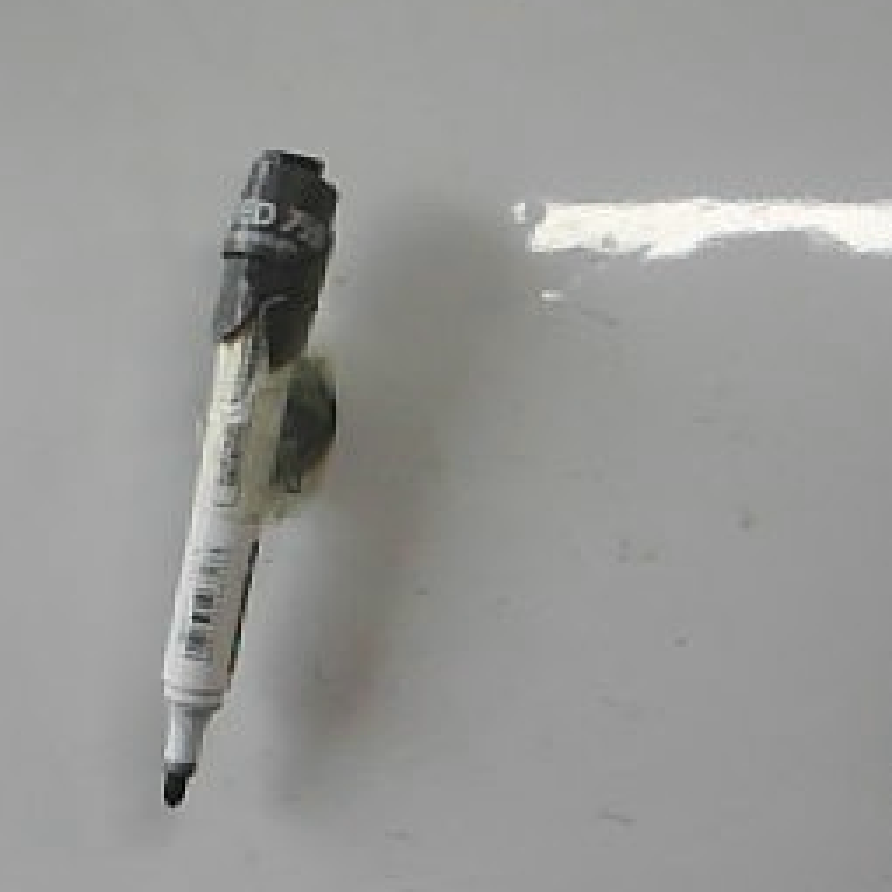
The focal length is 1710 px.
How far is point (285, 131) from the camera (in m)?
0.378
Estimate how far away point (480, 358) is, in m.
0.376
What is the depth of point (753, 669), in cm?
37.2
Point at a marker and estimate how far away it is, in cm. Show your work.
Position in the image: (285, 222)
Edge pixels: (168, 802), (295, 157)
Span in pixels = sqrt((295 - 168)**2 + (802 - 157)**2) = 657 px
Real span ~ 13.7 cm
Distance from the camera = focal length * real span / span in pixels = 1710 * 13.7 / 657 = 35.7 cm
